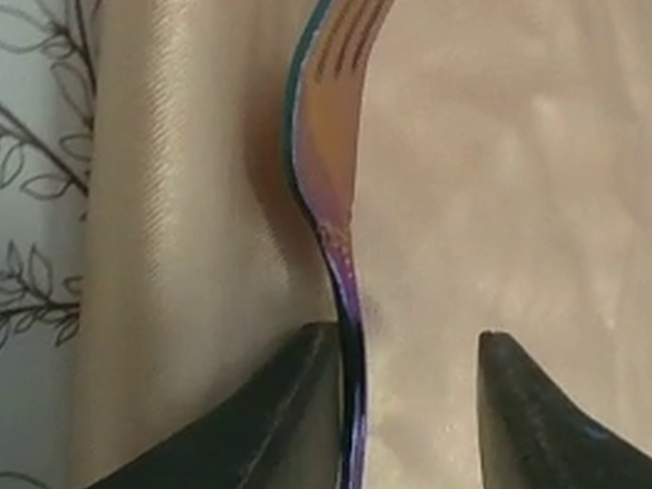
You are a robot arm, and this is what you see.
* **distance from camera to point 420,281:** 17.1 cm
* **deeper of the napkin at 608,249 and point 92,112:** the napkin at 608,249
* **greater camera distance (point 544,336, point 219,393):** point 544,336
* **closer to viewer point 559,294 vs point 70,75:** point 70,75
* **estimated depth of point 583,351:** 22.7 cm
